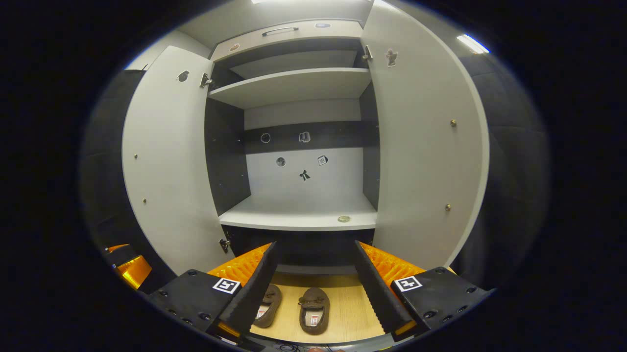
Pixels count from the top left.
What is the true 3D distance from the spot at pixel x=356, y=165 to the spot at pixel x=358, y=92?
A: 33.2 centimetres
B: 64.6 centimetres
C: 17.1 centimetres
Answer:
A
The spot at pixel x=322, y=70 and the spot at pixel x=325, y=187: distance?
A: 50.0 centimetres
B: 95.6 centimetres
Answer:
A
What's the distance to the spot at pixel x=308, y=286 from the camera position?
A: 44.3 centimetres
B: 24.5 centimetres
Answer:
A
Quick one: depth of the spot at pixel x=358, y=92?
A: 47.7 centimetres
B: 28.4 centimetres
Answer:
A
What's the range from the camera to the spot at pixel x=322, y=70?
A: 18.2 centimetres
B: 32.1 centimetres
Answer:
B
depth of the spot at pixel x=325, y=187
A: 103.7 centimetres
B: 65.2 centimetres
Answer:
B
Please give distance of the spot at pixel x=312, y=259 from the spot at pixel x=308, y=286.
A: 47.3 centimetres
B: 31.3 centimetres
C: 13.8 centimetres
D: 20.8 centimetres
Answer:
C
